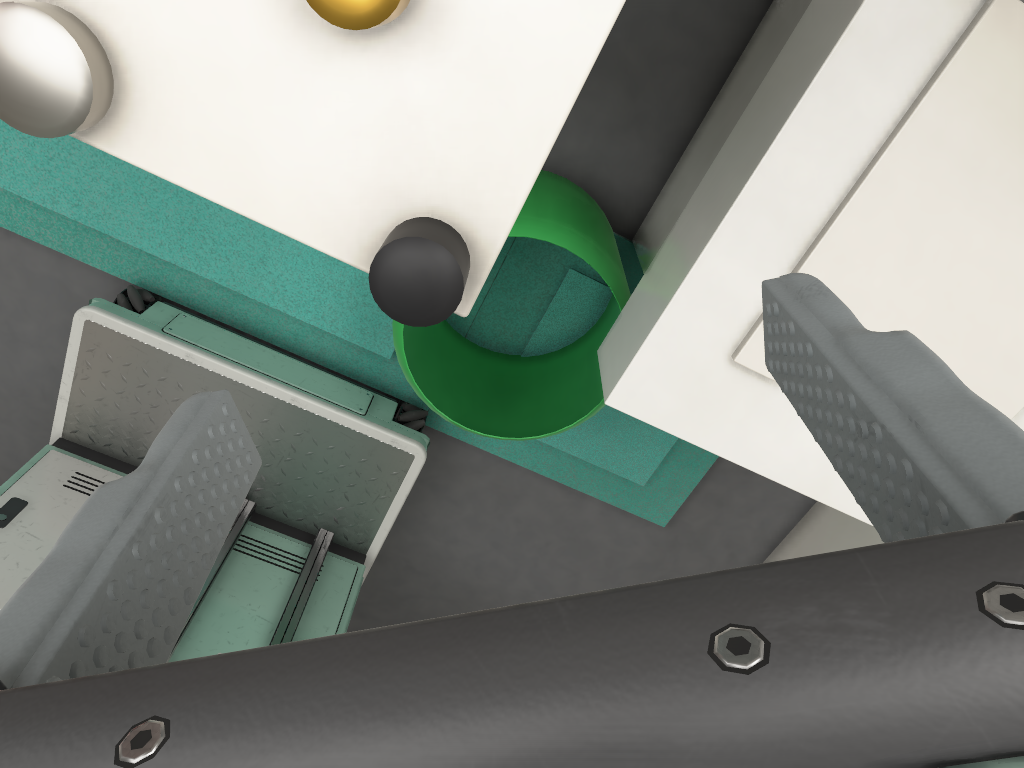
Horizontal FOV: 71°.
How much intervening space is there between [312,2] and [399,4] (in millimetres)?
28

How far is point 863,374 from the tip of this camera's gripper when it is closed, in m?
0.07

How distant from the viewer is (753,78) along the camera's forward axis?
0.93 m

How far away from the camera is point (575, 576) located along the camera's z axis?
1.51 metres

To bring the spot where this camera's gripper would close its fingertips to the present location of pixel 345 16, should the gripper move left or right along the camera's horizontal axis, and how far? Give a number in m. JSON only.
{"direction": "left", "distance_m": 0.050}

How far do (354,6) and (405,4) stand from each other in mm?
21

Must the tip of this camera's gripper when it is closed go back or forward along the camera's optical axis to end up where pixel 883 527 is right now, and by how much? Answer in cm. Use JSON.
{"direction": "back", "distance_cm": 5.0}

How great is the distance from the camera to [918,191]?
595 millimetres

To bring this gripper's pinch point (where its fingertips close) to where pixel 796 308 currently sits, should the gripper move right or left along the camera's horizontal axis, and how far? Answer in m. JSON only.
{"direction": "right", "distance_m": 0.054}

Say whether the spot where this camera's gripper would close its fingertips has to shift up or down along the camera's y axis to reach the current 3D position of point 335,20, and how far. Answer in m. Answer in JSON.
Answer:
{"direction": "up", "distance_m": 0.117}

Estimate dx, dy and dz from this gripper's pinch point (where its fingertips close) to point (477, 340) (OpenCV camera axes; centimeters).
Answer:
(-5.6, -7.3, 109.5)

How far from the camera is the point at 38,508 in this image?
1063 mm

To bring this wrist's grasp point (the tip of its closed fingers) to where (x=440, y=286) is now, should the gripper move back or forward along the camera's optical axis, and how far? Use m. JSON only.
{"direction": "forward", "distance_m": 0.115}

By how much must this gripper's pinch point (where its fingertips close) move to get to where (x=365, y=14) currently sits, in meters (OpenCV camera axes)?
(-0.044, -0.117, 0.081)

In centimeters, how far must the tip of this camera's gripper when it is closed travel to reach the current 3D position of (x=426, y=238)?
12.6

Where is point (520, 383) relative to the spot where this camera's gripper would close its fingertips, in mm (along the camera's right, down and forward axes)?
(17, 1, 1014)

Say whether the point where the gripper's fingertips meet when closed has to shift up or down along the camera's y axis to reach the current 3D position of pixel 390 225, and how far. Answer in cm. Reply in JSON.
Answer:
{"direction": "up", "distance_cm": 6.2}

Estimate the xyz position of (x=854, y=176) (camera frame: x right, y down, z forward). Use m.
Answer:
(0.284, -0.172, 0.601)

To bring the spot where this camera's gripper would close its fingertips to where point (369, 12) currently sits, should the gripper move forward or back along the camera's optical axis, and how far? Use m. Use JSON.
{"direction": "forward", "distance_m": 0.080}
